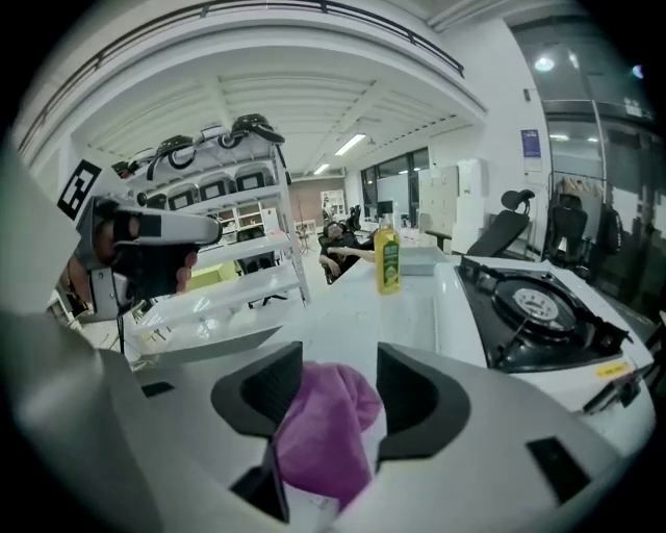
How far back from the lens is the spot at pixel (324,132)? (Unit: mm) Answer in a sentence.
In this image, the depth of the spot at pixel (324,132) is roughly 2616 millimeters.
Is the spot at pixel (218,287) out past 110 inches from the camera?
nope
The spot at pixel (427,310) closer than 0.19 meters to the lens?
nope
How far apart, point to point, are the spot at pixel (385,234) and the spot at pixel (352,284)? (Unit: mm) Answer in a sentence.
Going straight from the spot at pixel (385,234) to the spot at pixel (352,284) covers 169 millimeters.
